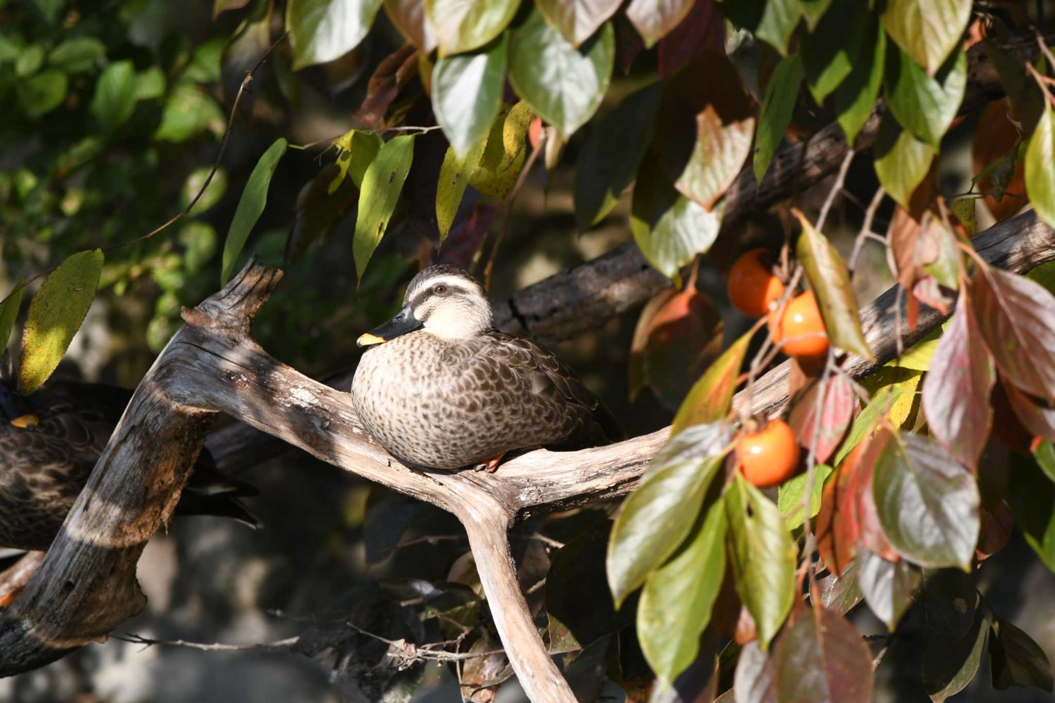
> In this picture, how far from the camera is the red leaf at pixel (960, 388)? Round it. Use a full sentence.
The red leaf at pixel (960, 388) is at a depth of 115 centimeters.
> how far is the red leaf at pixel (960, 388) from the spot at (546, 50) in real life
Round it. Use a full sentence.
The 3D distance between the spot at (546, 50) and the red leaf at pixel (960, 388) comes to 41 centimeters.
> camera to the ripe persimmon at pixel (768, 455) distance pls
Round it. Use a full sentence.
The distance from the camera to the ripe persimmon at pixel (768, 455) is 120 centimeters.
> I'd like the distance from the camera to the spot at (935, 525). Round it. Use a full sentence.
From the viewpoint of this photo, the spot at (935, 525) is 114 centimeters away.
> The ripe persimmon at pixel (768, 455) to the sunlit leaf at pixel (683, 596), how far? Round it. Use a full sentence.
distance from the ripe persimmon at pixel (768, 455) to the sunlit leaf at pixel (683, 596) is roughly 14 centimeters
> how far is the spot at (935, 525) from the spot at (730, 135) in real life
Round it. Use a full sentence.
The spot at (730, 135) and the spot at (935, 525) sit about 34 centimeters from each other.
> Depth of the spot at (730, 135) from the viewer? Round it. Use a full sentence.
The spot at (730, 135) appears at a camera distance of 120 centimeters.
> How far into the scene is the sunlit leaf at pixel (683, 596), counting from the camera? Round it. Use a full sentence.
In this image, the depth of the sunlit leaf at pixel (683, 596) is roughly 115 centimeters.
